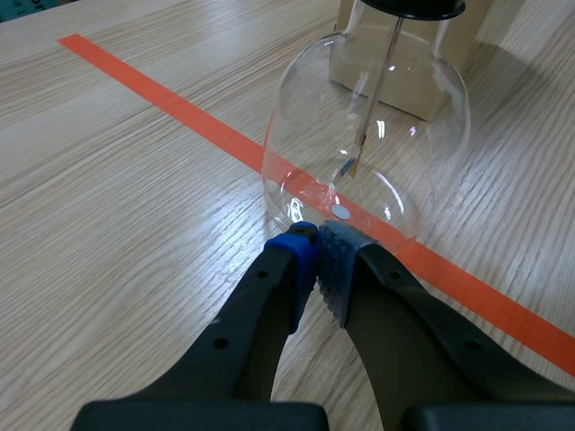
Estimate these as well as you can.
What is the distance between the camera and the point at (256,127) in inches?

Approx. 9.8 inches

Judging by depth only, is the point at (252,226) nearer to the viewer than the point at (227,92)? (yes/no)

Yes

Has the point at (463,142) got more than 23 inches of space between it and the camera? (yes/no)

No

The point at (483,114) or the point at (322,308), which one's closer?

The point at (322,308)

